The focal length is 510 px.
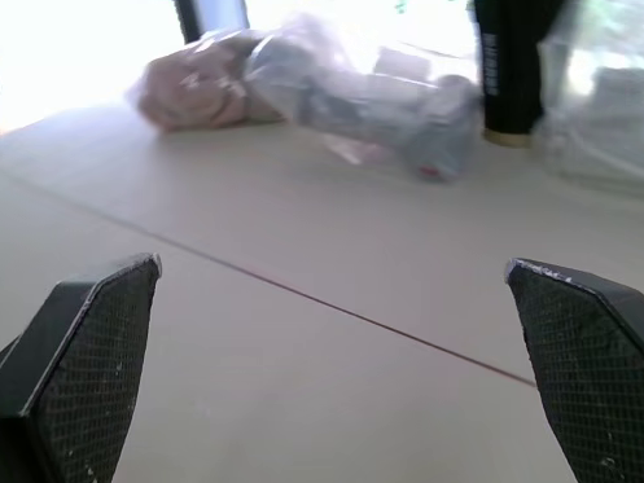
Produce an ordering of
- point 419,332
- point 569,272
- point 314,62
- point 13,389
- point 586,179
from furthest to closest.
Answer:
point 314,62
point 586,179
point 419,332
point 569,272
point 13,389

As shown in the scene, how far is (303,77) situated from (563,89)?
221 mm

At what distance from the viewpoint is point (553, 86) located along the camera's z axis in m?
0.414

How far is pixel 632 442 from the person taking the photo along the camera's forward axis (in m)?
0.068

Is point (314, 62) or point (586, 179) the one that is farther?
point (314, 62)

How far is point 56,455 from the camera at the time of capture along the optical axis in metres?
0.058

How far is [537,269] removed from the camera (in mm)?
94

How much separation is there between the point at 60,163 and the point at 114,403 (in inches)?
23.84

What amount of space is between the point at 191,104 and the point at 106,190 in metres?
0.135

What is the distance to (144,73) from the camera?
0.593 meters

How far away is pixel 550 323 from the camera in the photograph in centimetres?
8.9

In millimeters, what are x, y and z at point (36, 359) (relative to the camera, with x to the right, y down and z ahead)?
(-35, 14, 60)

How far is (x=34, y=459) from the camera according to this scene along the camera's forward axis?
5.7cm

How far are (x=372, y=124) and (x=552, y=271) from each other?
1.228 ft

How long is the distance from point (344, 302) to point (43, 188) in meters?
0.401

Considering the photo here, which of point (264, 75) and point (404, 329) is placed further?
point (264, 75)

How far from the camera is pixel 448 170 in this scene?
1.422ft

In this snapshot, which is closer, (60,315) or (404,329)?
(60,315)

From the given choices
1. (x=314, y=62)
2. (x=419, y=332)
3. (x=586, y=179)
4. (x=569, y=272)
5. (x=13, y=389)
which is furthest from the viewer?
(x=314, y=62)

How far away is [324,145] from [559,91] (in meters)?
0.213

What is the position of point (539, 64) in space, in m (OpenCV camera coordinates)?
(0.175, -0.143, 0.426)

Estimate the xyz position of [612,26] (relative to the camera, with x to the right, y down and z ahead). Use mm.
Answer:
(211, -157, 389)

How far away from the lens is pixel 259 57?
523 mm
